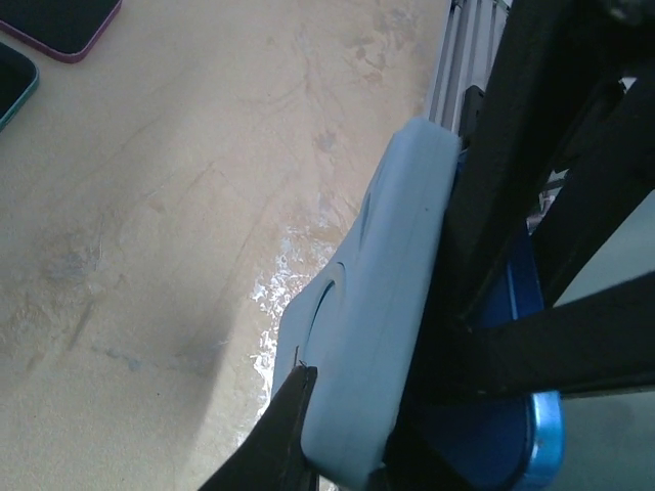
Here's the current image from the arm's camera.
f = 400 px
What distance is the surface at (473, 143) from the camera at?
It's roughly 0.069m from the lens.

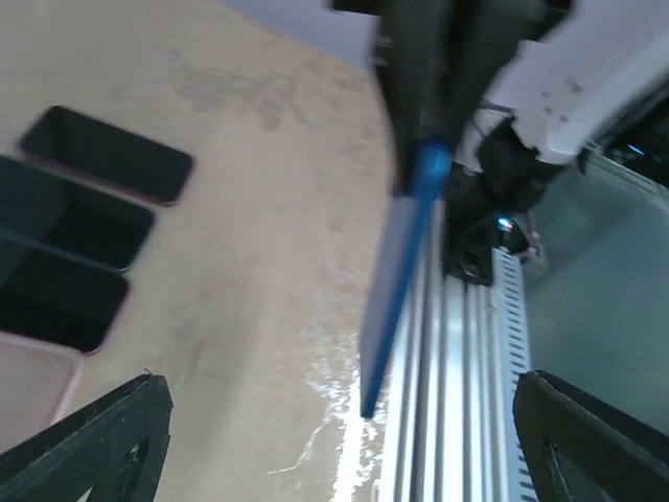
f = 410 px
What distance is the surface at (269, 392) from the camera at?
It's roughly 0.342m from the lens.

